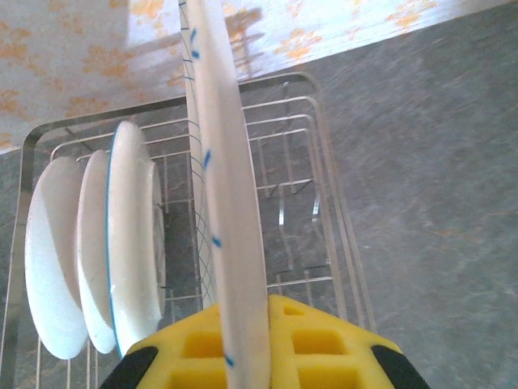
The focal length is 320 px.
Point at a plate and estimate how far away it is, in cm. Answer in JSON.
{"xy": [51, 277], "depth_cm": 22.5}
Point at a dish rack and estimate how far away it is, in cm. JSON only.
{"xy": [313, 267], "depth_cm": 35.9}
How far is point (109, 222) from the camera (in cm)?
18.3
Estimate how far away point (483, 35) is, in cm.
39.9
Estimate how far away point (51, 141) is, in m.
0.452
